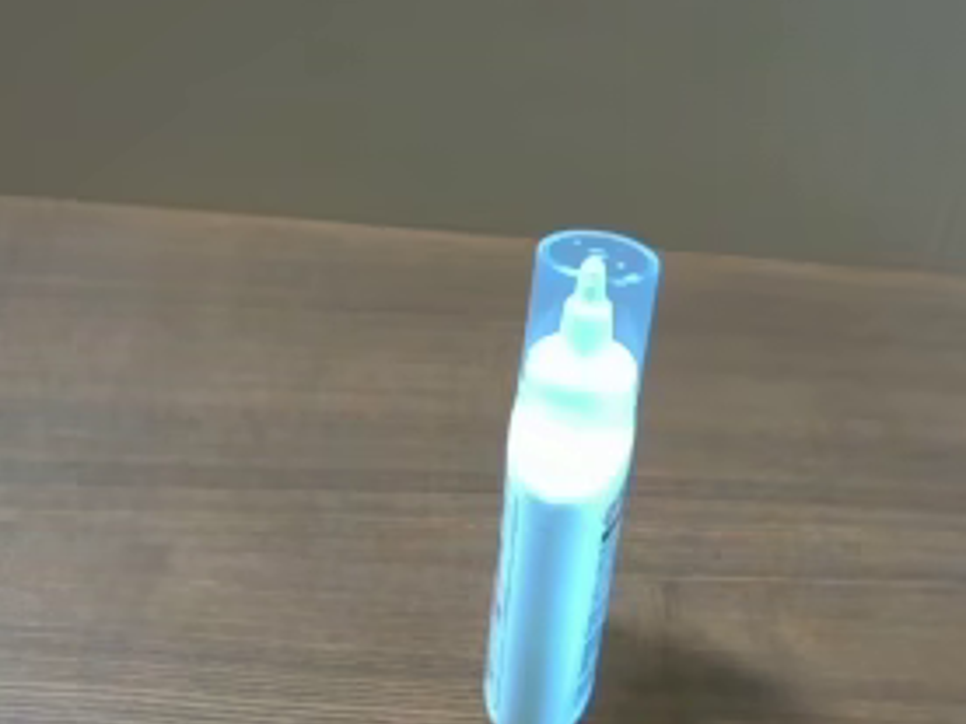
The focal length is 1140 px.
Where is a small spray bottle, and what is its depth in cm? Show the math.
Position in the image: (589, 306)
Endpoints: (504, 481), (625, 499)
Size in pixels = √((625 - 504)² + (499 - 481)²) = 122 px
Real size ≈ 3.0 cm
Distance from the camera = focal length × real size / size in pixels = 1140 × 3.0 / 122 = 28.0 cm
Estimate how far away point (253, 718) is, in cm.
31.9
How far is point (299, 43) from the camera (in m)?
0.578
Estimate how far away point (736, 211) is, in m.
0.629
